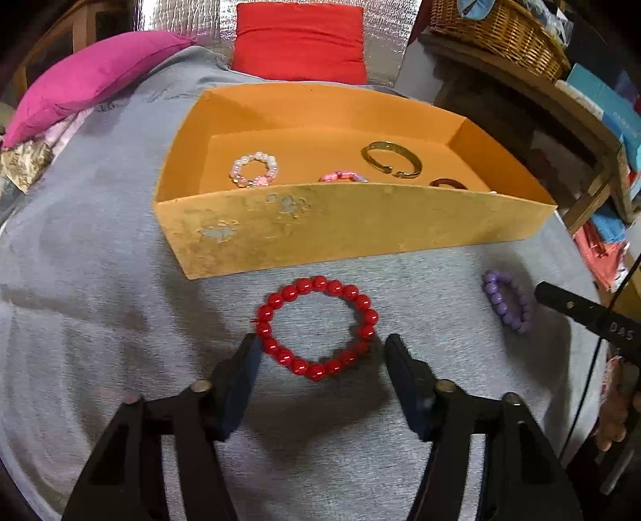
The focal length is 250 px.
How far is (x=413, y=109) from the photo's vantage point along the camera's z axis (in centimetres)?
25.5

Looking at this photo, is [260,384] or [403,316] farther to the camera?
[403,316]

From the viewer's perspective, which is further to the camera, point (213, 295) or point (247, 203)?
point (213, 295)

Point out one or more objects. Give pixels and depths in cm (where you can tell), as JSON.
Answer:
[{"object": "box", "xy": [353, 229], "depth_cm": 13.5}, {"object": "red bracelet", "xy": [317, 328]}]

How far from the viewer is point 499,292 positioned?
16.6cm

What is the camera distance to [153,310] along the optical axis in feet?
0.403

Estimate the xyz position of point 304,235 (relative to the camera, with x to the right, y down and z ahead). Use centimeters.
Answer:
(-0.8, -2.1, 12.9)

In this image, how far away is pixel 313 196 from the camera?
0.353ft

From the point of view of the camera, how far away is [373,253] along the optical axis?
161 mm

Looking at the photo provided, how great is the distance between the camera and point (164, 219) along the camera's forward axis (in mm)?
93

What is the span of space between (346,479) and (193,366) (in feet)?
0.322

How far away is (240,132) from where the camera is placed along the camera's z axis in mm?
238

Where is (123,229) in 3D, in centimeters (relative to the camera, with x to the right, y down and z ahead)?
(-15.9, -3.7, 15.0)

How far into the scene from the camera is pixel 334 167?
21.0 cm

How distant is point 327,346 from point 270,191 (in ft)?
0.273

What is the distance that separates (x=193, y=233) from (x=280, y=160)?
14.0 cm

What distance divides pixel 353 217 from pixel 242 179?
0.344 feet

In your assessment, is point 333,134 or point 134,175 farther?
point 333,134
